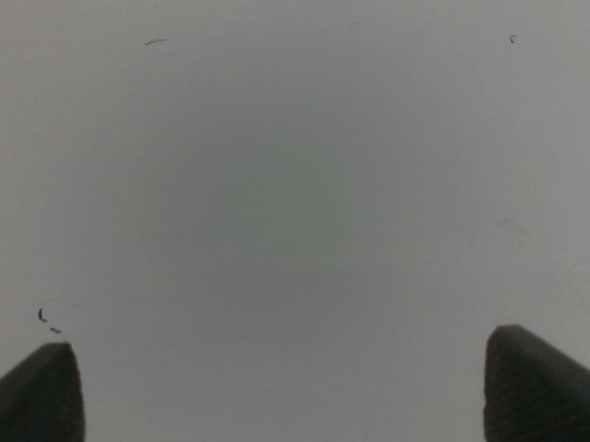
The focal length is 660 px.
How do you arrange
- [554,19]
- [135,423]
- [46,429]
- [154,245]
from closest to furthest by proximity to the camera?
[46,429]
[135,423]
[154,245]
[554,19]

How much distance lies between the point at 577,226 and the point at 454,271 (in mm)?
73

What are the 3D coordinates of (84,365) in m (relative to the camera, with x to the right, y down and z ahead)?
(-0.083, 0.057, 0.260)

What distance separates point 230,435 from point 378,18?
363 mm

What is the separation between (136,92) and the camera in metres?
0.412

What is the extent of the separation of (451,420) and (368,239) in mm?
99

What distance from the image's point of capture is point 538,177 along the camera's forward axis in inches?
14.22

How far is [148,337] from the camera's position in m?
0.271

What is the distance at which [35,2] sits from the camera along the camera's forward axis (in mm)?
511

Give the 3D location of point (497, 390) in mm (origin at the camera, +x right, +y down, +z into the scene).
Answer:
(34, 29, 114)

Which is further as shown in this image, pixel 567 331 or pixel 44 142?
pixel 44 142

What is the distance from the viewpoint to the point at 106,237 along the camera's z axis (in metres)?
0.314

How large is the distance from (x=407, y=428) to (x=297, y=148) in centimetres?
17.8

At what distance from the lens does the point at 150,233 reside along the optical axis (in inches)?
12.50

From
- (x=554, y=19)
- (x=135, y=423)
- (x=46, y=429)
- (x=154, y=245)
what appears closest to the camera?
(x=46, y=429)

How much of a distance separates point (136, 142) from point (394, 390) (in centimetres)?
20.4

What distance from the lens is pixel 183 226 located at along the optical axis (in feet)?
1.056

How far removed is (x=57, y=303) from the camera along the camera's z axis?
28.2 centimetres

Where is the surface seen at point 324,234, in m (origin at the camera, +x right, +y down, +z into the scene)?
(0.014, 0.007, 0.322)

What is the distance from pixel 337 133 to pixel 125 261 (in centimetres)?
15.0

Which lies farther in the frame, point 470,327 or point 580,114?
point 580,114

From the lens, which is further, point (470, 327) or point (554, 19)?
point (554, 19)

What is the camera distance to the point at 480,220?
33.4cm
